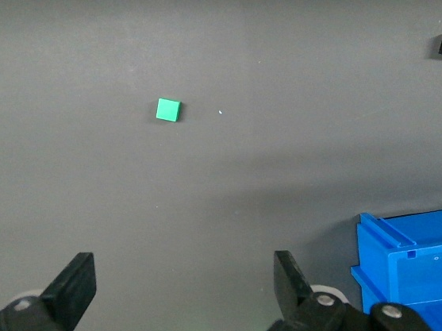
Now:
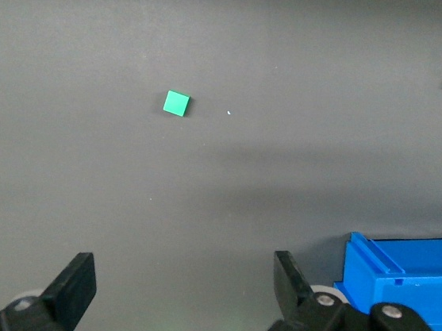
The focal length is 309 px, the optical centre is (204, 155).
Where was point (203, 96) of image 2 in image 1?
[193, 99]
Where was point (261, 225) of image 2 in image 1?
[268, 219]
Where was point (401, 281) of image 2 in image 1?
[413, 253]
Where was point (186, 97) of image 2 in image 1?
[176, 102]
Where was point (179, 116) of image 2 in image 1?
[173, 121]
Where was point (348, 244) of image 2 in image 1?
[359, 225]
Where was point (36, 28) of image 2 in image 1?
[27, 58]
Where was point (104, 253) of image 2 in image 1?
[119, 266]
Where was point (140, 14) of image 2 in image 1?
[122, 31]
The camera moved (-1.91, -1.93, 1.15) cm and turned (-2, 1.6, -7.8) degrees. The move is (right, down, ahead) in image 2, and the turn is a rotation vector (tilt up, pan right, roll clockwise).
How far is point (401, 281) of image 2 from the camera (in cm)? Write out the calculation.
Match in image 1: (413, 253)
Lens distortion: small
Without the rotation = (413, 253) rotated by (2, -1.6, 7.8) degrees = (384, 266)
Disparity in x = 384 − 401 = -17 px
Pixels from centre = 384 − 204 = 180 px
Depth = (focal length × move right − pixels from centre × move ahead) / disparity = (309 × (-1.91) − 180 × 1.15) / (-17) = (-590.19 − 207) / (-17) = -797.19 / (-17) = 46.9 cm
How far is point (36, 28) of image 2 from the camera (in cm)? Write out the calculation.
Match in image 1: (27, 58)
Lens distortion: small
Without the rotation = (27, 58) rotated by (2, -1.6, 7.8) degrees = (29, 20)
Disparity in y = 20 − 28 = -8 px, too small to triangulate
Depth ≈ 53.0 cm
